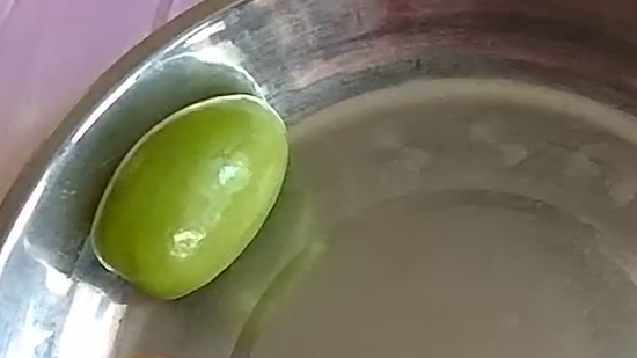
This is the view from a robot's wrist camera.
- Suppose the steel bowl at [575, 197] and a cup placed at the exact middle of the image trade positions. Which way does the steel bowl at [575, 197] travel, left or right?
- Left
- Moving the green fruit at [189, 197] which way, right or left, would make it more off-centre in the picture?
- Left
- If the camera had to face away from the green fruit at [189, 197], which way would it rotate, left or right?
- Right
